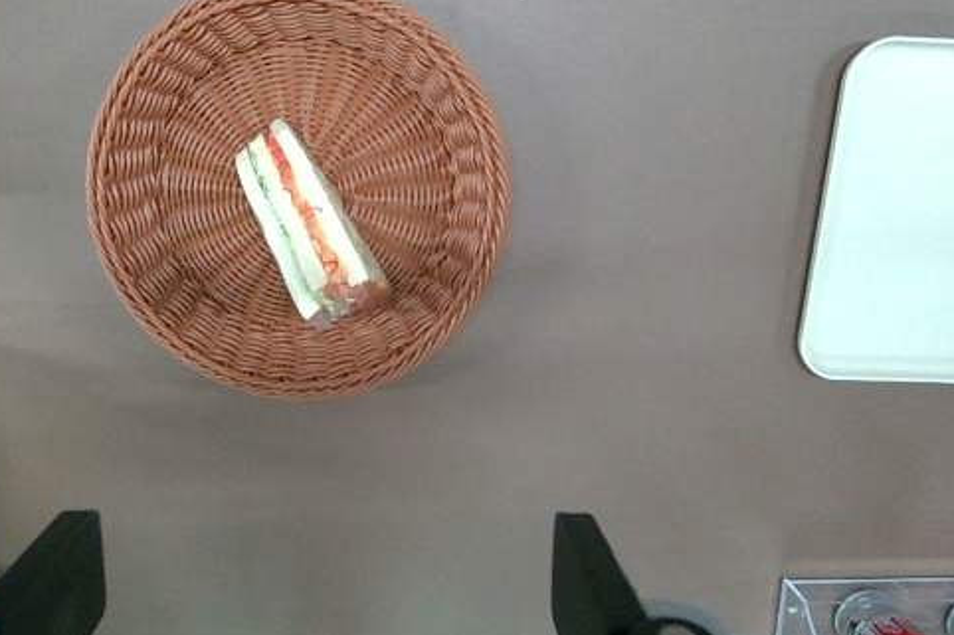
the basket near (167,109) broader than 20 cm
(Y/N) Y.
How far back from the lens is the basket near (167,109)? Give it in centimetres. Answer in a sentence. The basket near (167,109) appears at a camera distance of 55.4 cm.
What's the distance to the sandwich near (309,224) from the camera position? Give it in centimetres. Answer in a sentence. The depth of the sandwich near (309,224) is 49.5 cm.
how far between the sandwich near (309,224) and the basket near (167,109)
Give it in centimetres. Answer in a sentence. The straight-line distance between the sandwich near (309,224) and the basket near (167,109) is 15.2 cm.
